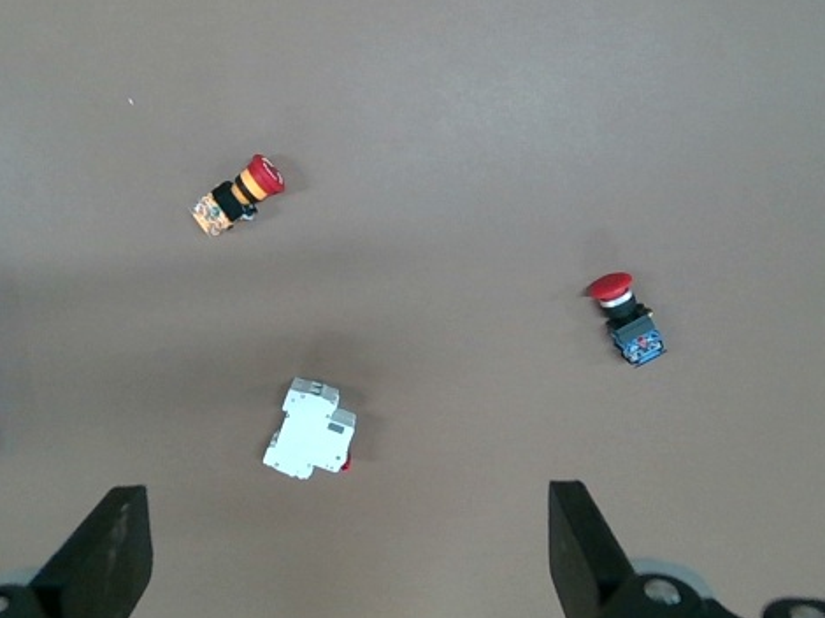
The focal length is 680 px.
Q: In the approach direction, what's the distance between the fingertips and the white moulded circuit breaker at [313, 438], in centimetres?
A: 41.3 cm
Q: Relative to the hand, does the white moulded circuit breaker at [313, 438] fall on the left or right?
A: left
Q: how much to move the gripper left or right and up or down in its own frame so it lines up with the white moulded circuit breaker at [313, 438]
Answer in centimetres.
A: 5.5 cm to the left; 15.4 cm down
